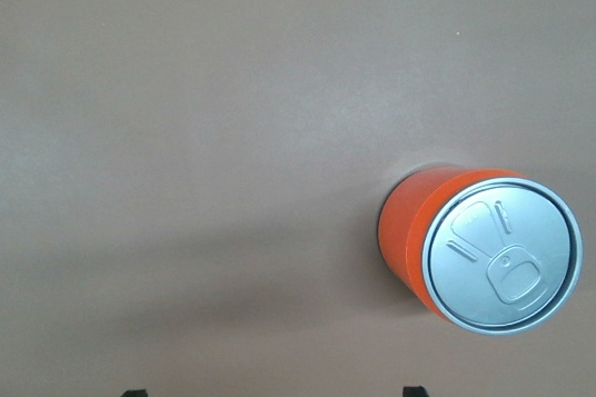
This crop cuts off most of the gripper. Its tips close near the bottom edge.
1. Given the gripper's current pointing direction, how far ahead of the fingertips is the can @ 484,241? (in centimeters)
27.2 centimeters
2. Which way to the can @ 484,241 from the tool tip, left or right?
right
